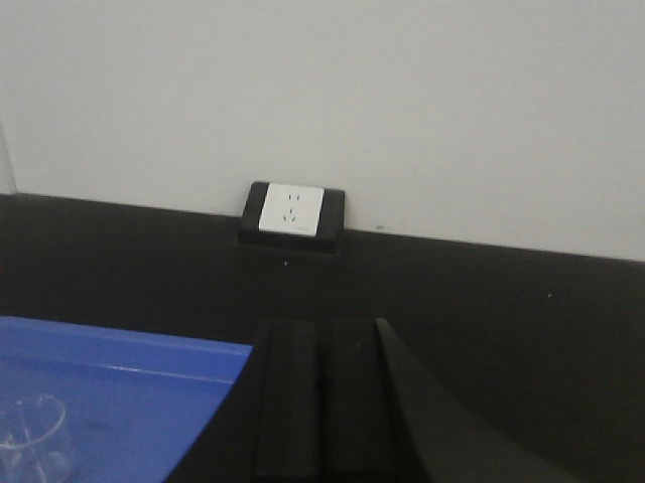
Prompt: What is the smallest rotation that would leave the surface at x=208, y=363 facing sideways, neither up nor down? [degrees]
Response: 21 degrees

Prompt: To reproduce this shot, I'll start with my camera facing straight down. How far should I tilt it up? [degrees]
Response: 61 degrees

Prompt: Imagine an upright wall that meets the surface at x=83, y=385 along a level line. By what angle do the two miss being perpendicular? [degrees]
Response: 2 degrees

